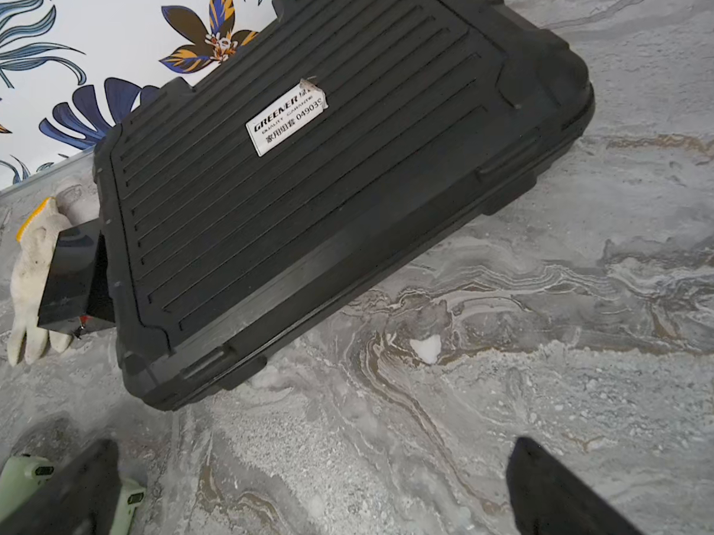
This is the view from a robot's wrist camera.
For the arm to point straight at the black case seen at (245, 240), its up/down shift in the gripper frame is 4.1 centimeters down.
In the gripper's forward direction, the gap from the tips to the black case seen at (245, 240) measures 19.1 centimeters.
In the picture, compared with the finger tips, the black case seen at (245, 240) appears higher.
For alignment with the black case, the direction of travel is left.
